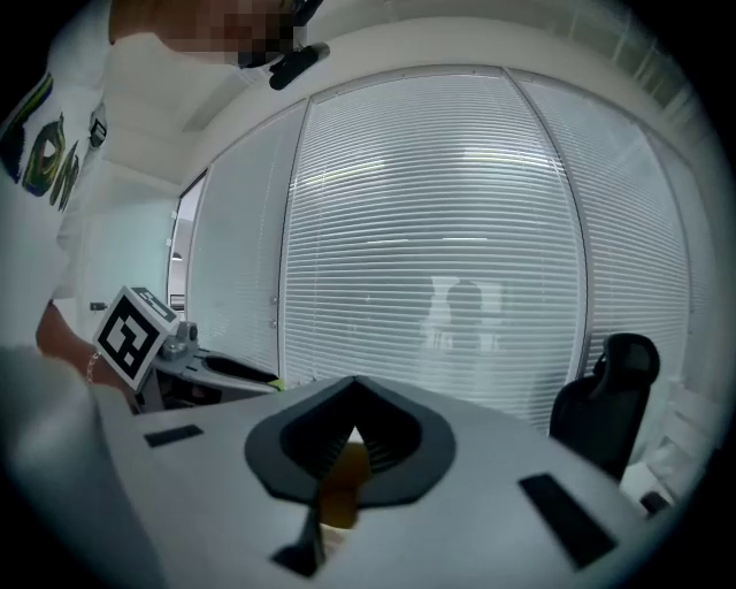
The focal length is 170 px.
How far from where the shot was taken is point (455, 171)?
0.464 meters

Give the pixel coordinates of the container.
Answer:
(342, 489)

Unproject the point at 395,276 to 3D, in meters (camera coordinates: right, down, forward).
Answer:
(0.090, -0.045, 0.528)

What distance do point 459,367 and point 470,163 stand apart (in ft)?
2.136

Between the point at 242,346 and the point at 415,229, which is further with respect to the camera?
the point at 242,346

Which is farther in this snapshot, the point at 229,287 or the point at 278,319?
the point at 229,287

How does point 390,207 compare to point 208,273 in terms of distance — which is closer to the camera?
point 390,207

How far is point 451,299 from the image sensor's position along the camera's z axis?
47.2cm

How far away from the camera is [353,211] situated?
1.894 feet

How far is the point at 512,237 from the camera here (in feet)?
1.348

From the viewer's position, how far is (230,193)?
0.848m

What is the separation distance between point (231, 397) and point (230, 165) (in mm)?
1529

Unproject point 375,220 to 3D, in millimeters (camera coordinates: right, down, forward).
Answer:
(32, -235, 551)

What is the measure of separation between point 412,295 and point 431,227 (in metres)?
0.216

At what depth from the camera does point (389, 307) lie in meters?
0.530

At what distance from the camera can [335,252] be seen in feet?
1.949

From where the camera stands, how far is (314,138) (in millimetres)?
653

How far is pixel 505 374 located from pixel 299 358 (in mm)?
709
